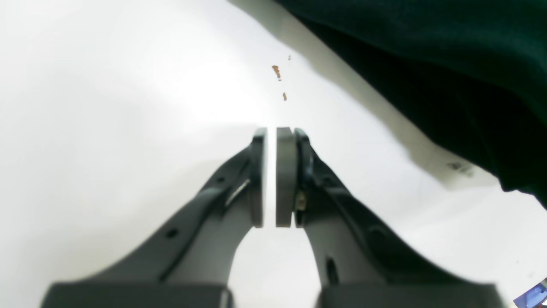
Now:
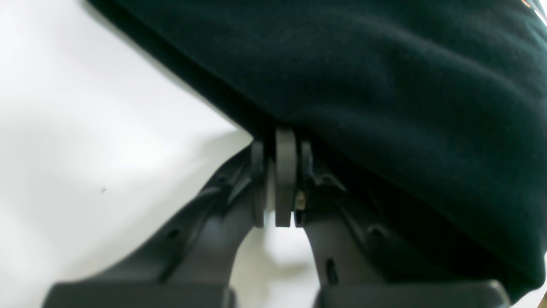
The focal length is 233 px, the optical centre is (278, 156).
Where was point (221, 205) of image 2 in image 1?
on the gripper
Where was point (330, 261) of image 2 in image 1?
on the gripper
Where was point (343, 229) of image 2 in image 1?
on the gripper
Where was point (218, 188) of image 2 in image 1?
on the gripper
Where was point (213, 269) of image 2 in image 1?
on the gripper
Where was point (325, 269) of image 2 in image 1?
on the gripper
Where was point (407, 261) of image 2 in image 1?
on the gripper
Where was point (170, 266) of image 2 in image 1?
on the gripper
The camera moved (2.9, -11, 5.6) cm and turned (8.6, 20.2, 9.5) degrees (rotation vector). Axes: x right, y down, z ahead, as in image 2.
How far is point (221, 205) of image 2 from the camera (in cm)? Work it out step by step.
In image 1: it moves with the camera, so can't triangulate
Depth: about 7.1 cm
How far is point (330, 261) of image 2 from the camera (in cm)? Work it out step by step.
In image 1: it moves with the camera, so can't triangulate
Depth: about 7.7 cm
